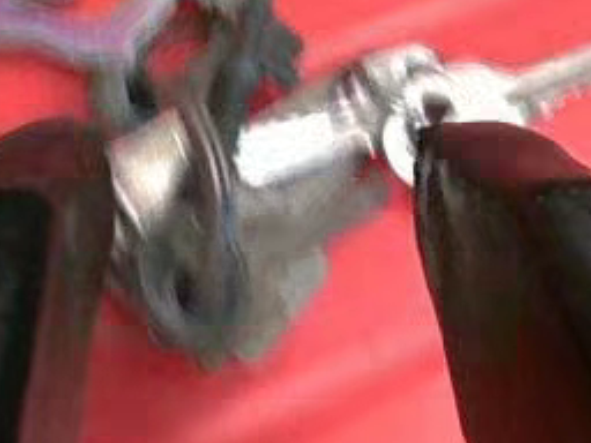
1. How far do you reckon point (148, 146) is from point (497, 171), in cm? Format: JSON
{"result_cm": 5.8}
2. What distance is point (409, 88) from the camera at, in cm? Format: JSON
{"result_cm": 14.6}
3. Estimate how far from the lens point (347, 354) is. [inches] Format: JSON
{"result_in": 5.4}
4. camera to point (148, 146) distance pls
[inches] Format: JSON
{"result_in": 5.0}
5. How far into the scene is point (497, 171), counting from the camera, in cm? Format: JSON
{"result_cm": 8.2}
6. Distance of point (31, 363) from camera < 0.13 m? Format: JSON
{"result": true}
